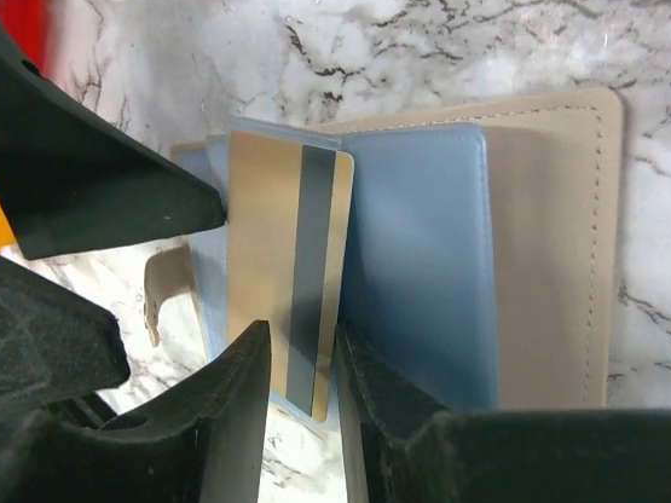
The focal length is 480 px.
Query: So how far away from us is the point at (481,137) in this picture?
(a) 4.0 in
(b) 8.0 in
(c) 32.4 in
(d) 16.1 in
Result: (a) 4.0 in
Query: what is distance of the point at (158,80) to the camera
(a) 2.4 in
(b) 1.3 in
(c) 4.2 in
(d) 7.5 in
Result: (d) 7.5 in
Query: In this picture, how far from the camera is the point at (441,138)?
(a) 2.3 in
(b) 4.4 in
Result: (b) 4.4 in
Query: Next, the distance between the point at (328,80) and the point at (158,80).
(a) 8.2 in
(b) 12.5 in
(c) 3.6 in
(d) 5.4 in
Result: (c) 3.6 in
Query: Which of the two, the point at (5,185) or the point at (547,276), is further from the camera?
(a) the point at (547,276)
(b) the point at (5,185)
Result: (b) the point at (5,185)
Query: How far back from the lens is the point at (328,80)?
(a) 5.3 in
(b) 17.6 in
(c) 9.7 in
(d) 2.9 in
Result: (a) 5.3 in
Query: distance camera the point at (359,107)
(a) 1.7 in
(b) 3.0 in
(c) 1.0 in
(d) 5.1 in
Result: (d) 5.1 in
